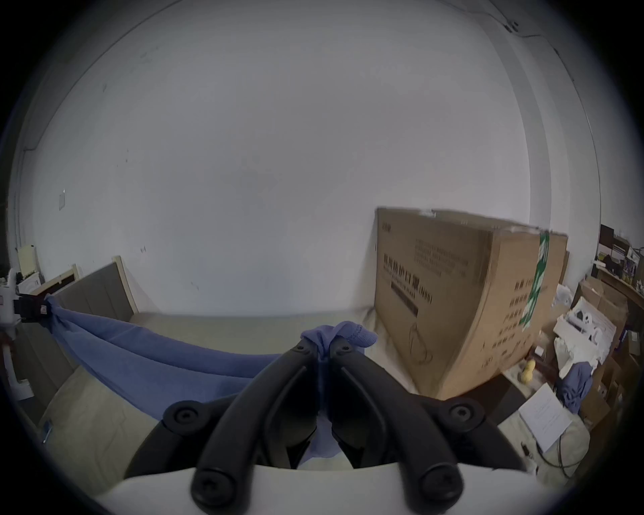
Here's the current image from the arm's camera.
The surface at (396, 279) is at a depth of sixty-six centimetres.
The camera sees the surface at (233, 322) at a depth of eighty-four centimetres.
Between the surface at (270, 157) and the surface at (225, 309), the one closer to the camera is the surface at (270, 157).
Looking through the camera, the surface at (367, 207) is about eighty-two centimetres away.
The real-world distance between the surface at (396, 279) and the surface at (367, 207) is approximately thirty-five centimetres.
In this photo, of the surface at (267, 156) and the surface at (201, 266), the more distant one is the surface at (201, 266).
